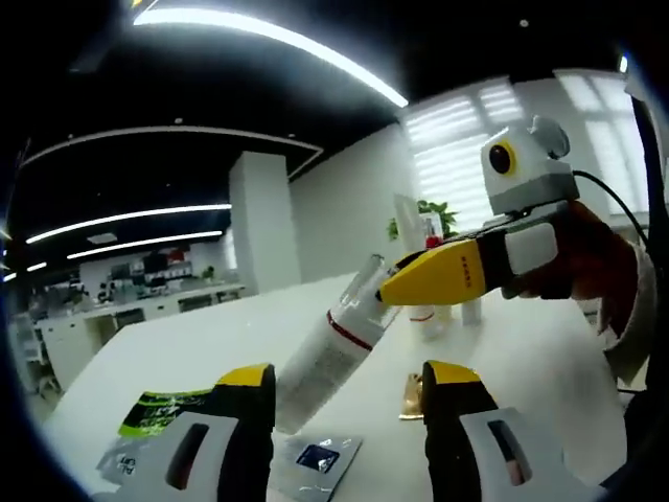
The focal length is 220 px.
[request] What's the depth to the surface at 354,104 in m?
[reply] approx. 2.26 m
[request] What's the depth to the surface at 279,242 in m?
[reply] approx. 2.87 m
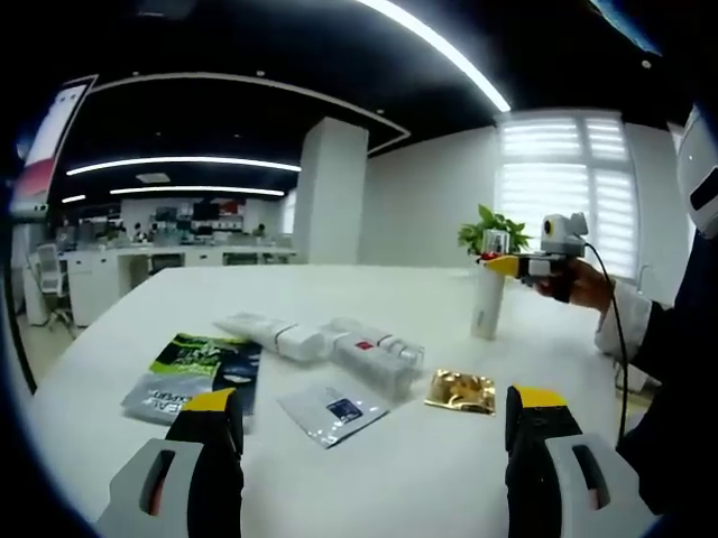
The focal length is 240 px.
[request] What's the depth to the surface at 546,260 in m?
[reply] approx. 0.27 m
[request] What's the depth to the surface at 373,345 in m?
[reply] approx. 0.23 m
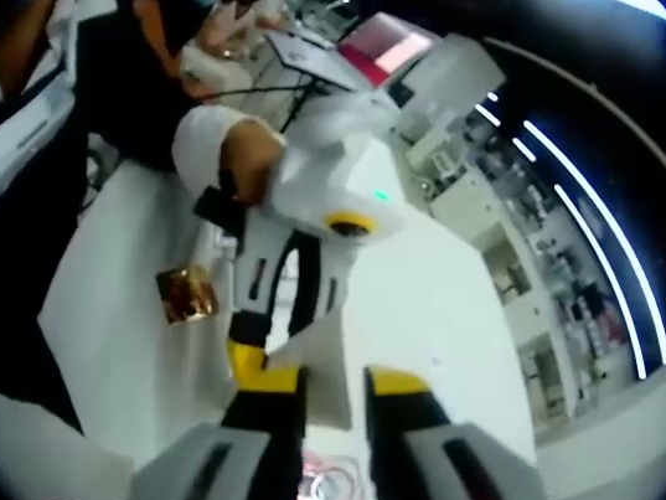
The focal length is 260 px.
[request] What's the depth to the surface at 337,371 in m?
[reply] approx. 0.10 m
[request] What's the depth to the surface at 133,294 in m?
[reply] approx. 0.22 m
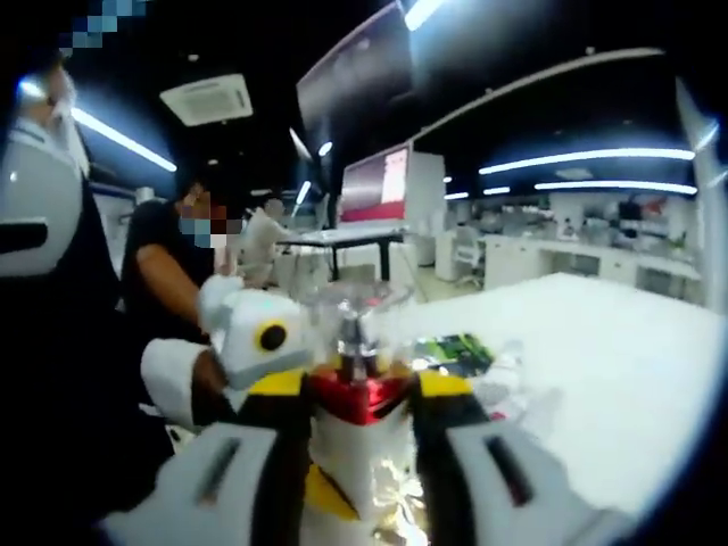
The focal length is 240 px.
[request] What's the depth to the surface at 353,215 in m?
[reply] approx. 0.80 m
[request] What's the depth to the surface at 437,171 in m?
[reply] approx. 4.61 m
